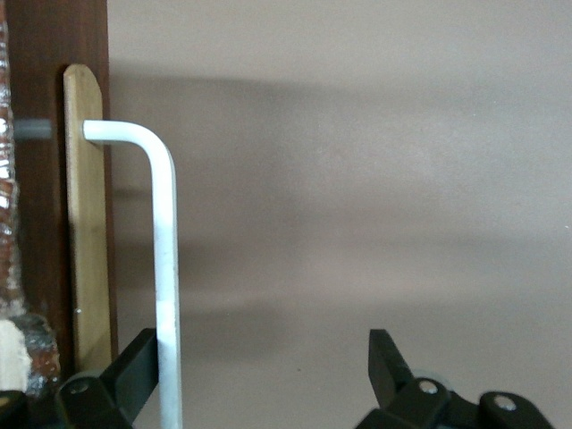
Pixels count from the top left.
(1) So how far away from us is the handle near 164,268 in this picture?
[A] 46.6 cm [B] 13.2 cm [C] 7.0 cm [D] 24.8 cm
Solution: B
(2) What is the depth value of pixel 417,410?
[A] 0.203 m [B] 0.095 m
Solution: B
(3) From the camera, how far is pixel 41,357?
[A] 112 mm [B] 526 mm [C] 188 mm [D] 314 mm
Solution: A
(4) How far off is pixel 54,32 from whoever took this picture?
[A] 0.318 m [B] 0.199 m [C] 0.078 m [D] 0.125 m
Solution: D
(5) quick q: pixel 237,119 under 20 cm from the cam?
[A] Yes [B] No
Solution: B
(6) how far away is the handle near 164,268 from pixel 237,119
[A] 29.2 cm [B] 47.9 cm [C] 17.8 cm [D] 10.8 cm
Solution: C
